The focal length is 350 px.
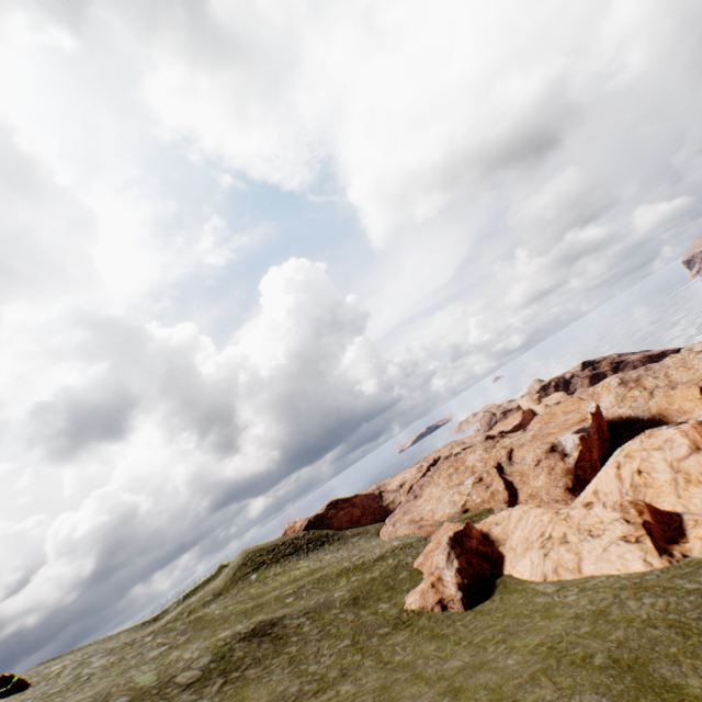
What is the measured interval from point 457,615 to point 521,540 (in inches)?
367

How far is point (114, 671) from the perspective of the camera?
2606 cm

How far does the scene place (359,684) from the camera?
52.3 feet

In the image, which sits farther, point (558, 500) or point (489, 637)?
point (558, 500)

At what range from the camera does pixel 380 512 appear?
244ft

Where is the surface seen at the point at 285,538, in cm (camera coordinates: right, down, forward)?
(-1192, 3417, 6412)

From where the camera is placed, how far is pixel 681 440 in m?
24.8

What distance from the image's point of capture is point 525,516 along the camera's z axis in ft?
95.0

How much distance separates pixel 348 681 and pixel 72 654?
216ft

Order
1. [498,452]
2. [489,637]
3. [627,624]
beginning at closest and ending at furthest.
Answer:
[627,624]
[489,637]
[498,452]

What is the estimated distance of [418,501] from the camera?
57.7m

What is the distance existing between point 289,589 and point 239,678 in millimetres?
18127

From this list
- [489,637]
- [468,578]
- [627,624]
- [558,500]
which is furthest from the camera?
[558,500]

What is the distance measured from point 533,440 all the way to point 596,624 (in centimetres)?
4411

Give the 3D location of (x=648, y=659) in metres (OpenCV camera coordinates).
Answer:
(9.37, 9.71, 11.04)

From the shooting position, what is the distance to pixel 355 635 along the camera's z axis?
70.6 ft

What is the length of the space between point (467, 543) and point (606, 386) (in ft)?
194

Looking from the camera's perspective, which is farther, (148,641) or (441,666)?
(148,641)

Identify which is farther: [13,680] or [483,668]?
[13,680]

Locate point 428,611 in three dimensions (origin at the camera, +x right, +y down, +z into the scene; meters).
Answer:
(4.96, 16.71, 22.52)

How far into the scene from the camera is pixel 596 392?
235ft

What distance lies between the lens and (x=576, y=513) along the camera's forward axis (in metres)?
23.5

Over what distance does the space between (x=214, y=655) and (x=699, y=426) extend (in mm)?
35666
